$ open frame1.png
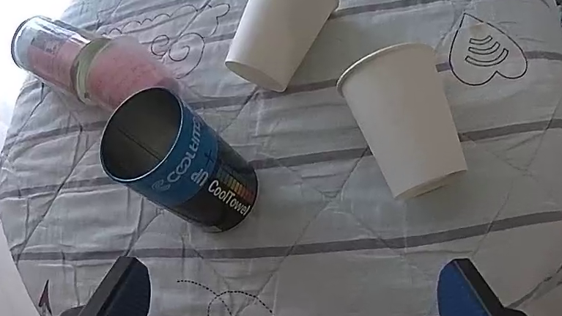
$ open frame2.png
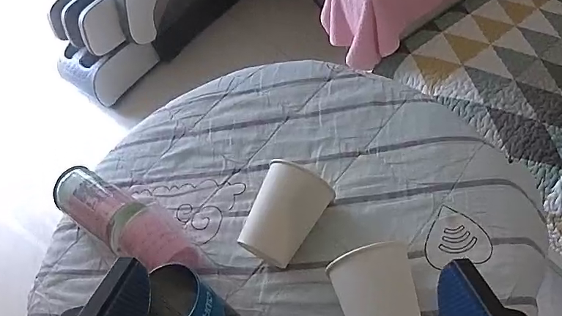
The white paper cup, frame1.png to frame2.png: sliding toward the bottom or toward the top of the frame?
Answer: Toward the bottom
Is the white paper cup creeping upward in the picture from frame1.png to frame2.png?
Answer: No
